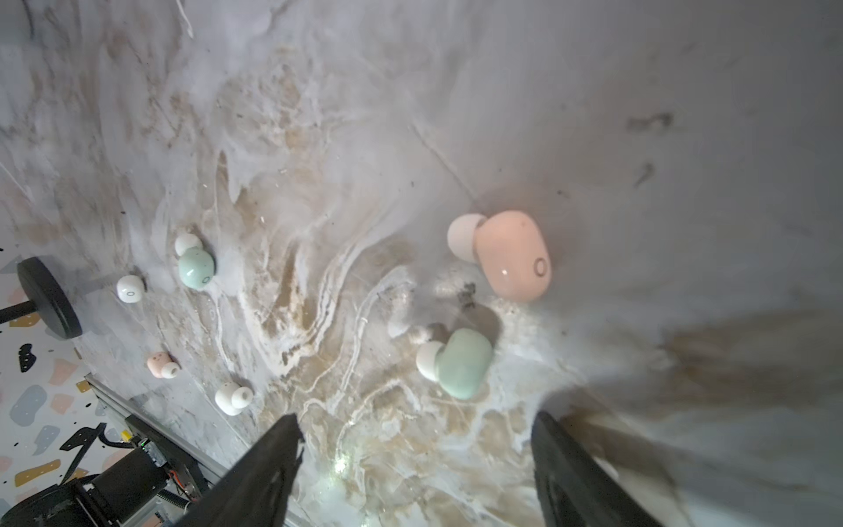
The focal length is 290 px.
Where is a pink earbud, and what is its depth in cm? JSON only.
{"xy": [502, 242], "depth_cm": 6.9}
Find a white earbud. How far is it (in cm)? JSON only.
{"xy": [130, 284], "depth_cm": 21.9}
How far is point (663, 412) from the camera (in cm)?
7.6
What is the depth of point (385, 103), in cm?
8.5
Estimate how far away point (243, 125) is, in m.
0.116
